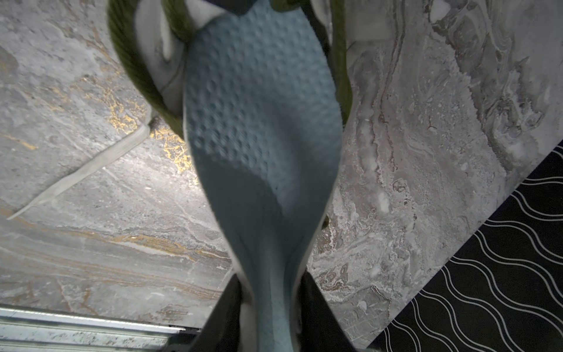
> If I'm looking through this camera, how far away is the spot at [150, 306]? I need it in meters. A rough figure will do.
0.21 m
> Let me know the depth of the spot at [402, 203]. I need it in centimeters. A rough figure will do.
25 cm
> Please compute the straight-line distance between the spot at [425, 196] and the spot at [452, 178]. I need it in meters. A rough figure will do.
0.04 m
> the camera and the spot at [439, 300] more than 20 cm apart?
yes
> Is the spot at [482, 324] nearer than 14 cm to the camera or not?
no
